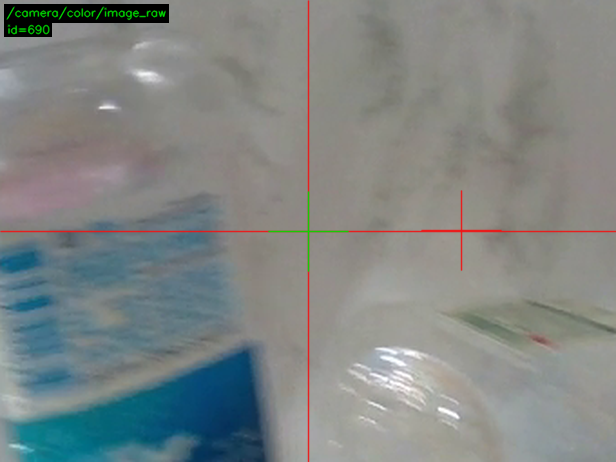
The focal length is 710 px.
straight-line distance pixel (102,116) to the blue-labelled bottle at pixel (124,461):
72 millimeters
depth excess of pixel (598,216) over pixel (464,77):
49 millimeters
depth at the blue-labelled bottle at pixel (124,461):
106 millimeters
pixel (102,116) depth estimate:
144 millimeters
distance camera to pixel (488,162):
213 millimeters
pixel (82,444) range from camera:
103 millimeters
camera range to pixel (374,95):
184 millimeters
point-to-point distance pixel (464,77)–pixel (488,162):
27 millimeters
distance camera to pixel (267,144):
169 millimeters
